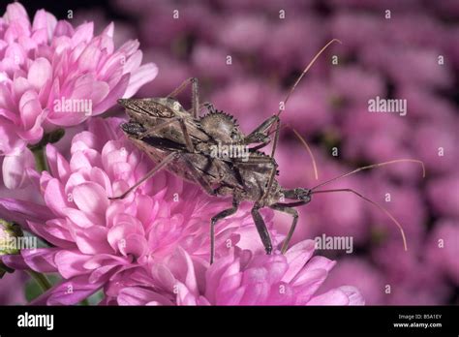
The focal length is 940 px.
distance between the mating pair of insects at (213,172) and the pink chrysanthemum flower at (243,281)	0.025 metres
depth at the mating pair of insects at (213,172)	0.156 metres
